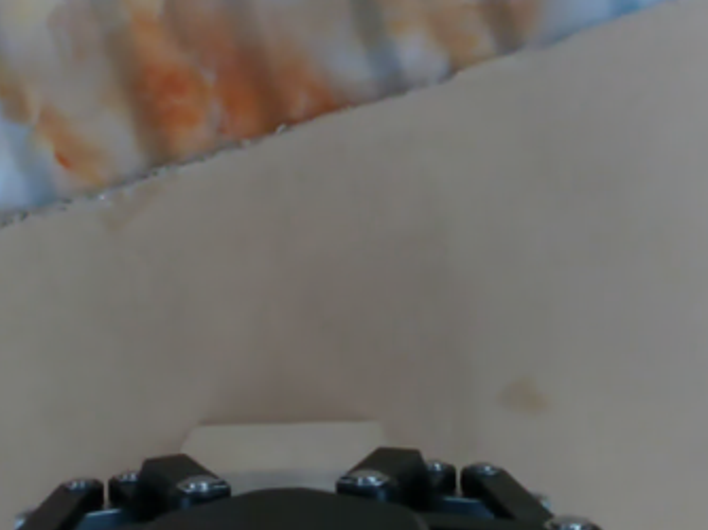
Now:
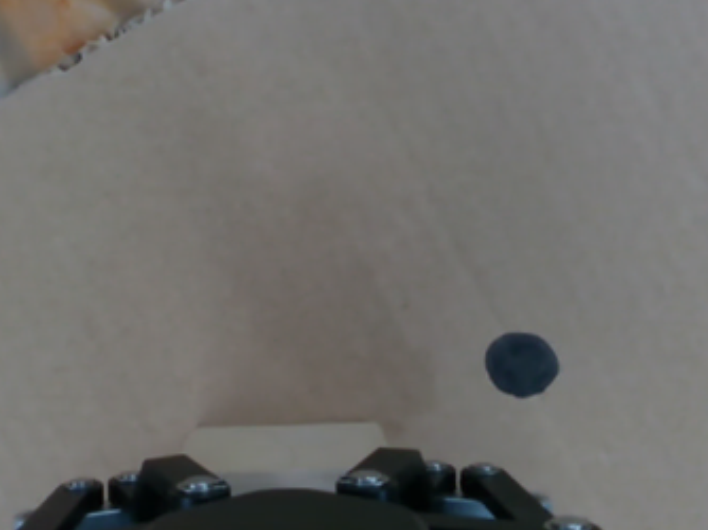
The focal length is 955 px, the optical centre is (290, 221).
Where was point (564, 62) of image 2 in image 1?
[341, 371]
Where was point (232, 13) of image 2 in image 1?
[21, 259]
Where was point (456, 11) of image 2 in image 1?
[243, 299]
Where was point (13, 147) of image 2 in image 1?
out of view
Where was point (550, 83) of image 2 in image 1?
[322, 389]
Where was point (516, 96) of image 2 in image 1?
[286, 395]
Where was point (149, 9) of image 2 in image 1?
out of view
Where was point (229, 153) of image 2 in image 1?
out of view
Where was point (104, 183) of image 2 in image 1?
out of view
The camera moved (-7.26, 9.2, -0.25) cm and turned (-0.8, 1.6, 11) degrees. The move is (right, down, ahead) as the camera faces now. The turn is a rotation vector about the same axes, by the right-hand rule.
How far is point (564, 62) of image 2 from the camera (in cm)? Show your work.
Same point in image 1: (341, 371)
Lens distortion: small
With the camera's turn undone = (341, 371) rotated by (0.8, -1.6, -11) degrees = (341, 347)
Disparity in y = 347 - 62 = 285 px
Pixels from centre = 347 - 221 = 126 px
Depth = (focal length · move down - pixels from centre · move ahead) / disparity = (955 · 9.2 - 126 · (-0.25)) / 285 = (8786 - (-31.5)) / 285 = 8817.5 / 285 = 30.9 cm
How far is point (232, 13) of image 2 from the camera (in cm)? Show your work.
Same point in image 1: (21, 259)
Lens distortion: small
With the camera's turn undone = (21, 259) rotated by (0.8, -1.6, -11) degrees = (3, 300)
Disparity in y = 300 - 13 = 287 px
Pixels from centre = 300 - 221 = 79 px
Depth = (focal length · move down - pixels from centre · move ahead) / disparity = (955 · 9.2 - 79 · (-0.25)) / 287 = (8786 - (-19.75)) / 287 = 8805.75 / 287 = 30.7 cm
